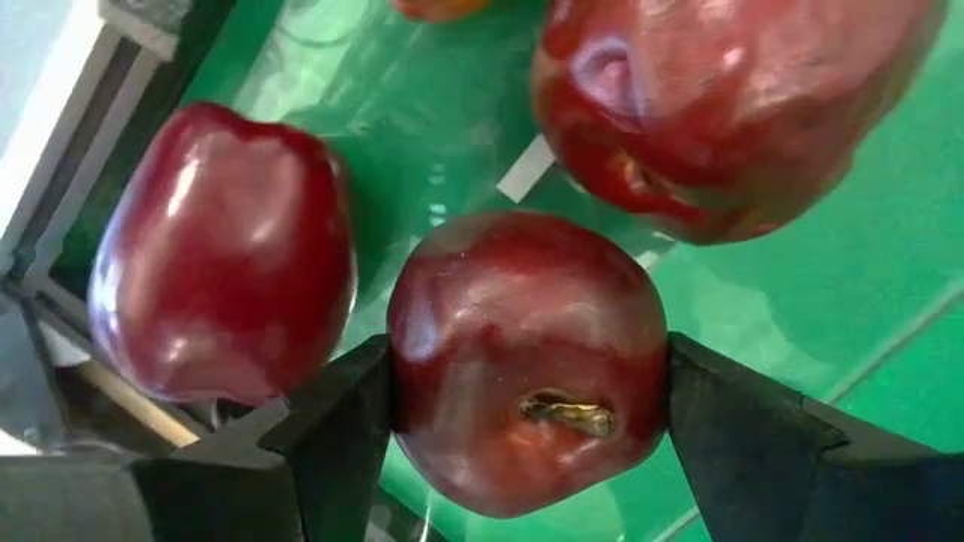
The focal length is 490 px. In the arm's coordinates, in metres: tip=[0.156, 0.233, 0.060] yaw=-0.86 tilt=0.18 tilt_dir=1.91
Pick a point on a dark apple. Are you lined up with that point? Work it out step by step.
Dark apple: pixel (527, 324)
Spot straight below the gripper: (530, 360)
Gap right in the image ≈ 0.000 m
Gap up in the image ≈ 0.017 m
Image right, in the arm's axes = (cos(yaw), sin(yaw)) = (cos(-0.86), sin(-0.86)) = (0.652, -0.758)
Image up, in the arm's axes = (-sin(yaw), cos(yaw)) = (0.758, 0.652)
Move = gap right × image right + gap up × image up = 0.000 × (0.652, -0.758) + 0.017 × (0.758, 0.652) = (0.013, 0.011) m
Target = tip + move = (0.156, 0.233) + (0.013, 0.011) = (0.169, 0.244) m
Length of the move = √(0.013² + 0.011²) = 0.017 m
Lined up (within 0.02 m)? 0.017 < 0.02, so yes
